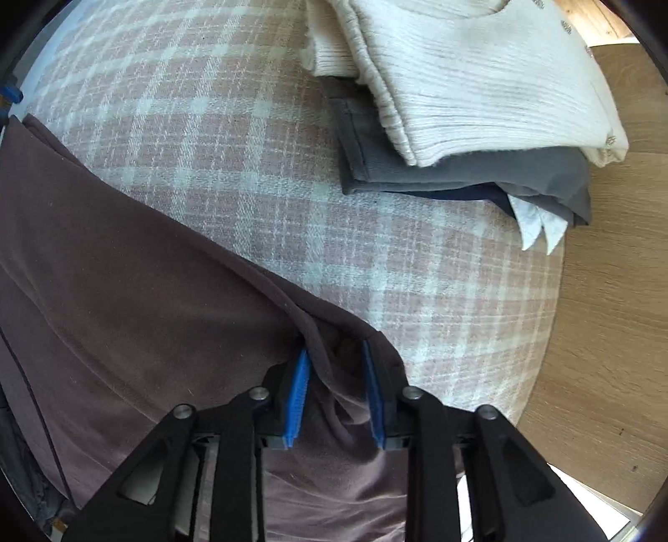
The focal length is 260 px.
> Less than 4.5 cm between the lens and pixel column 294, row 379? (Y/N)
N
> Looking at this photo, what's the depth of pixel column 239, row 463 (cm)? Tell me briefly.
Looking through the camera, pixel column 239, row 463 is about 4.9 cm away.
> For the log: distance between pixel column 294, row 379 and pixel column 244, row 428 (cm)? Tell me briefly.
Pixel column 294, row 379 and pixel column 244, row 428 are 3.1 cm apart.
